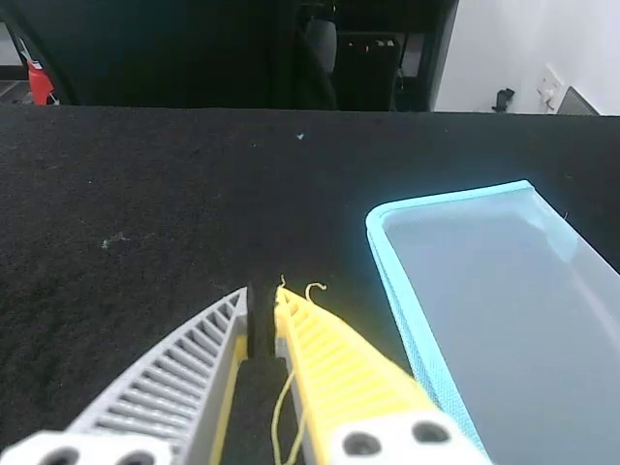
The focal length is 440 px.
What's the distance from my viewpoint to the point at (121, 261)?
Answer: 293 millimeters
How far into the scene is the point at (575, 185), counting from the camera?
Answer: 350 millimeters
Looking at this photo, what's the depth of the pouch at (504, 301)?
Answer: 265 millimeters
